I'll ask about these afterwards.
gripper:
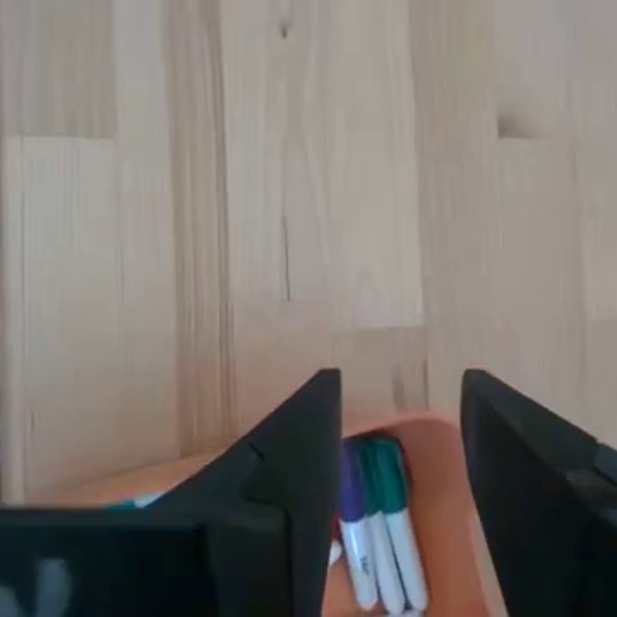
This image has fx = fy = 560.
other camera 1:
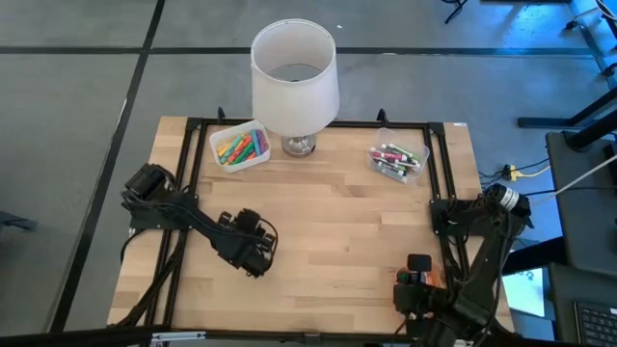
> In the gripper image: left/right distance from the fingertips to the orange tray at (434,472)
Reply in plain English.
Looks like 2.4 cm to the right.
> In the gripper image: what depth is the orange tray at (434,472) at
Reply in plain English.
I'd say 24.7 cm.
